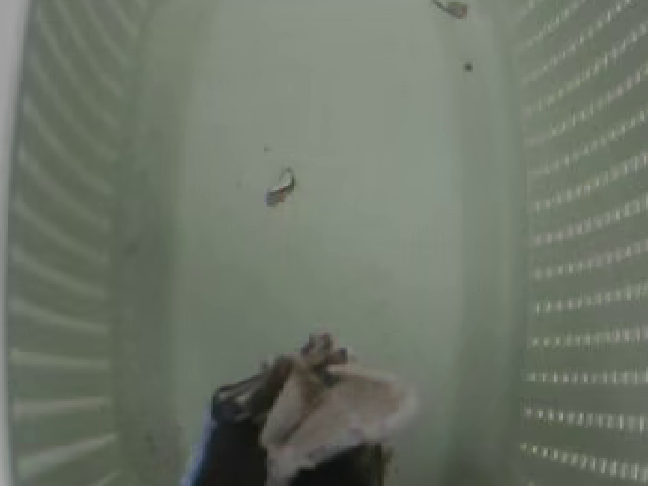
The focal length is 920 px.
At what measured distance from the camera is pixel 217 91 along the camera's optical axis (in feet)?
0.993

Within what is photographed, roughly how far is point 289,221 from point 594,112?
0.318ft

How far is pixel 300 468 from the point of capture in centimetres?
10.2

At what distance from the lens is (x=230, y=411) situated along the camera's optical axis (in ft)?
0.382

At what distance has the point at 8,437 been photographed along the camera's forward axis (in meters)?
0.186

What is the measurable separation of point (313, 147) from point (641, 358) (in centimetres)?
12.2

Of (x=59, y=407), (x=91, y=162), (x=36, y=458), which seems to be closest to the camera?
(x=36, y=458)

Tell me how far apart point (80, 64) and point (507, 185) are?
14.1cm

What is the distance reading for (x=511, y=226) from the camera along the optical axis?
30.1cm

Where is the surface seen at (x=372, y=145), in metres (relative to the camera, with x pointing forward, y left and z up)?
(0.304, -0.016, 0.032)

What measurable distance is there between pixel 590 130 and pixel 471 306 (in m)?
0.065

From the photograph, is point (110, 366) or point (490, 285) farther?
point (490, 285)

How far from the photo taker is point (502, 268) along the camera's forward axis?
29.8 cm

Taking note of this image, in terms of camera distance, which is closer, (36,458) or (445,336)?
(36,458)

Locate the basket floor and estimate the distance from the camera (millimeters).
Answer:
(298, 179), 299 millimeters

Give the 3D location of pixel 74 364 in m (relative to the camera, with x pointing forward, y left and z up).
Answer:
(0.239, 0.065, -0.032)

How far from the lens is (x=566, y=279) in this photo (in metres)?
0.277

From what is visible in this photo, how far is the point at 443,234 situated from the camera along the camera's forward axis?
0.300 metres
